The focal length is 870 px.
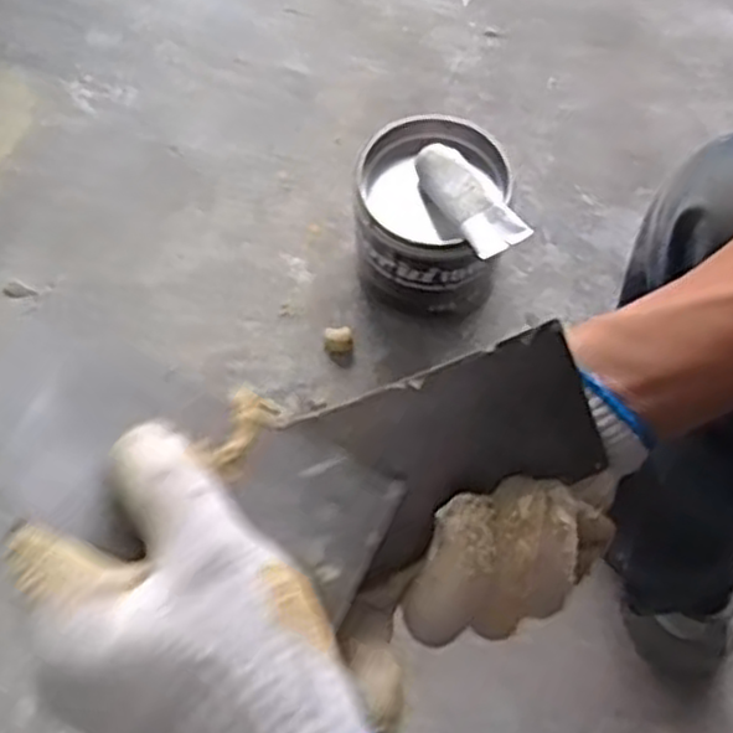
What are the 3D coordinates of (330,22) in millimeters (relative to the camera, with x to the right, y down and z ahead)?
(-46, -434, 1052)

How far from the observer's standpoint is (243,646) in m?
0.283

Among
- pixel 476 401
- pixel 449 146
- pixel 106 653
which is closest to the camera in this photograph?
pixel 106 653

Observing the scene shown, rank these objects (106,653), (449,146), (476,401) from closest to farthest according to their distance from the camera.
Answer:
(106,653), (476,401), (449,146)

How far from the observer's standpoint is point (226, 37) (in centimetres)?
104.7

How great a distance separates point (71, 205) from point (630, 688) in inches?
28.78

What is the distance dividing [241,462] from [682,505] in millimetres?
435

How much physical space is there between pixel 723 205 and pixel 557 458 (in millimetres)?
159

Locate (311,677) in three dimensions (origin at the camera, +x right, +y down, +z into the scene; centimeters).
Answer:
(-1.5, 9.0, 28.5)

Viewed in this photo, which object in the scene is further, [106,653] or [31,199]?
[31,199]

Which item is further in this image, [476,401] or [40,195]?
[40,195]

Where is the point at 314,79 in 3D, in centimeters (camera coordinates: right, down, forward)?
(-6.4, -35.0, 102.8)

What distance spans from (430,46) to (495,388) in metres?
0.813

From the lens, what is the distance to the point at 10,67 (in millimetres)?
1031

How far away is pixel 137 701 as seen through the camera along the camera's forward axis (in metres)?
0.281

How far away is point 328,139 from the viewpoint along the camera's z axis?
994mm

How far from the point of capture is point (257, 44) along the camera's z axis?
1040mm

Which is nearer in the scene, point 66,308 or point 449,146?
point 449,146

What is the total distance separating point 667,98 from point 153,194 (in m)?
0.615

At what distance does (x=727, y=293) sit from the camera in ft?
1.158

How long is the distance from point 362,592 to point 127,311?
646 mm

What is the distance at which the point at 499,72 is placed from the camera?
102.2 centimetres

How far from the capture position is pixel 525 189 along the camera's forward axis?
0.974m
